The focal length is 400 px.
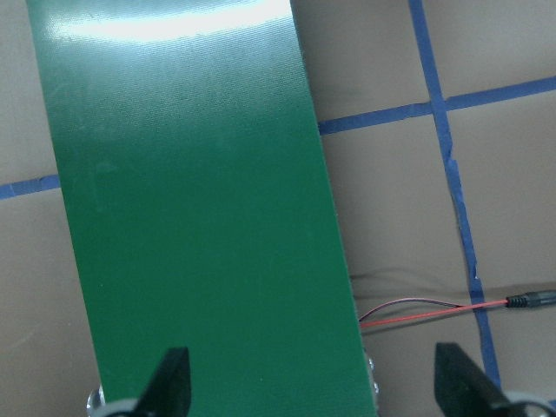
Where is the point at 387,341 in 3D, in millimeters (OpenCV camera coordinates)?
(79, 98, 298)

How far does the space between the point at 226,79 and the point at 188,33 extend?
1.33 inches

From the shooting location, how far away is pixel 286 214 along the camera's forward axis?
8.88 inches

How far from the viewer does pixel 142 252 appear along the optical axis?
0.226 m

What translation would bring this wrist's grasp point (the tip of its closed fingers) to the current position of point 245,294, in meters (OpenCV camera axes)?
(-0.031, -0.009, 0.066)

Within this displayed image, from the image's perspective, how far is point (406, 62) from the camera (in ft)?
0.981

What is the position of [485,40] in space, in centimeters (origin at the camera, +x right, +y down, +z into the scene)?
(15.2, -12.5, 29.8)

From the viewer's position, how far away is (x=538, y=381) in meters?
0.296

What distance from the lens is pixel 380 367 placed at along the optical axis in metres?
0.298

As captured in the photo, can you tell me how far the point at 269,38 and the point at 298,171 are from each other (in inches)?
3.01

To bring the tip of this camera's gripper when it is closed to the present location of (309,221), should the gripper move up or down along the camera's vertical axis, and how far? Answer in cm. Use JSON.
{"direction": "up", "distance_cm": 5.0}

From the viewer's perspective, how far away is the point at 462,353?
0.135m

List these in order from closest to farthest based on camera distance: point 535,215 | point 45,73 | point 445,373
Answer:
point 445,373, point 45,73, point 535,215

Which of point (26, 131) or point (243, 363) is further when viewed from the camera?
point (26, 131)

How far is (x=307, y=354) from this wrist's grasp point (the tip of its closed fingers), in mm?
70

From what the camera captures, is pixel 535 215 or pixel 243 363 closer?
pixel 243 363

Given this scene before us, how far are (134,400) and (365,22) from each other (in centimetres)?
29.5

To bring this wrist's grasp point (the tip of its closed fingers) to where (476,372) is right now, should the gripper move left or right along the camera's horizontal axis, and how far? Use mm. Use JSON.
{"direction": "right", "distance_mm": 48}

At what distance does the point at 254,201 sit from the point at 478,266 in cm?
18.2

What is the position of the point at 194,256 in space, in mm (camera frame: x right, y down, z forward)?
(-48, 27, 227)

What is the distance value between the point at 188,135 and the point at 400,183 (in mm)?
159

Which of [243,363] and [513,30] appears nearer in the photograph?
[243,363]

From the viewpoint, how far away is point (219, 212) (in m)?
0.227

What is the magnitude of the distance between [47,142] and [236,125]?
0.552 feet

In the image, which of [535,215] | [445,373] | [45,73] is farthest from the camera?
[535,215]

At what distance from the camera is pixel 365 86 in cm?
29.9

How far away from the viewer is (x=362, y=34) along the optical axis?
30.0 centimetres
